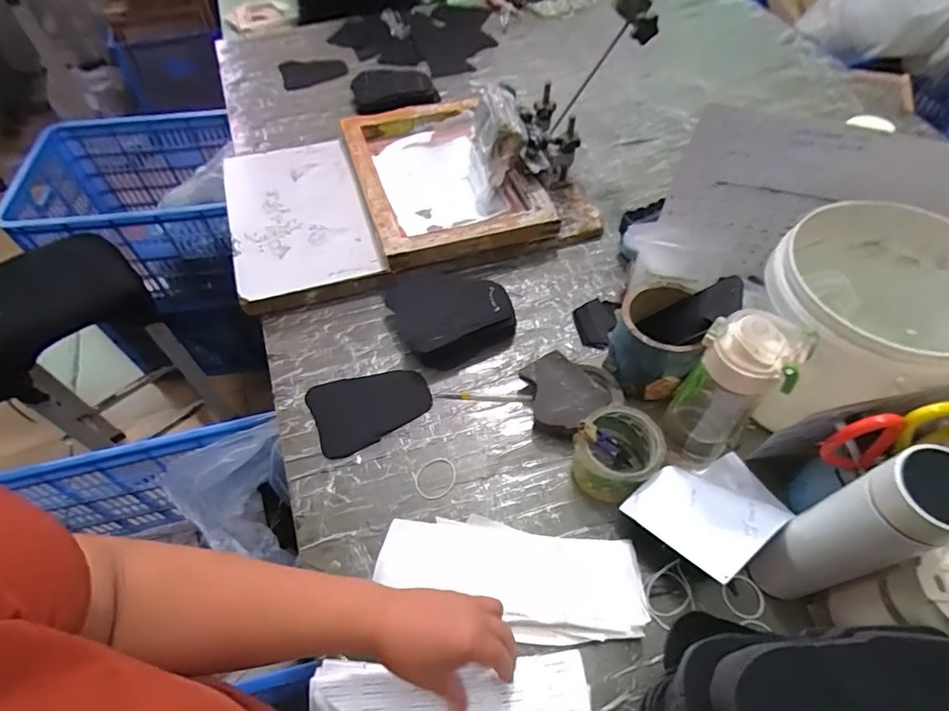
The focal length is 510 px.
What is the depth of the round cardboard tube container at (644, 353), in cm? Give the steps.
Edges: (653, 284), (653, 401)
Actual span ≈ 14.5 cm
Span in pixels = 401 - 284 = 117 px
Distance from the camera = focal length · actual span / span in pixels = 510 · 14.5 / 117 = 63.2 cm
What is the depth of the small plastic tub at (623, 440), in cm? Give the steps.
Edges: (618, 405), (618, 505)
Actual span ≈ 11.2 cm
Span in pixels = 505 - 405 = 100 px
Distance from the camera = focal length · actual span / span in pixels = 510 · 11.2 / 100 = 57.1 cm
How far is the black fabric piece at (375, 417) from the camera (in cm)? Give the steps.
Edges: (315, 426), (428, 387)
Actual span ≈ 15.3 cm
Span in pixels = √((428 - 315)² + (426 - 387)²) = 120 px
Distance from the camera = focal length · actual span / span in pixels = 510 · 15.3 / 120 = 65.0 cm
